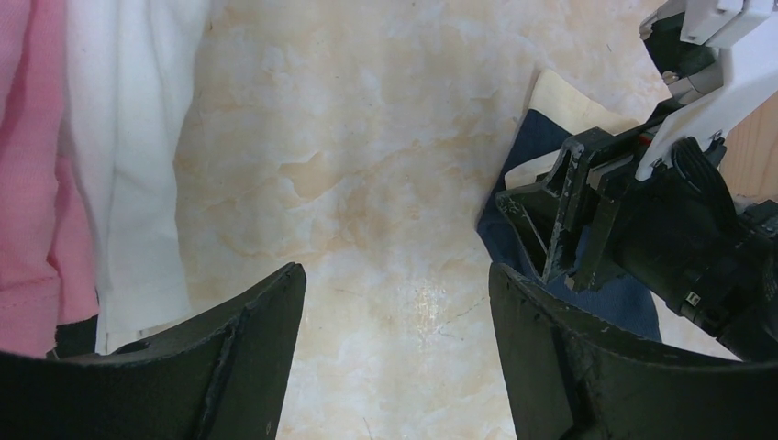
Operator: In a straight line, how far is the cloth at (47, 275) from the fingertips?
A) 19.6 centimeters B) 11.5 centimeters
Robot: B
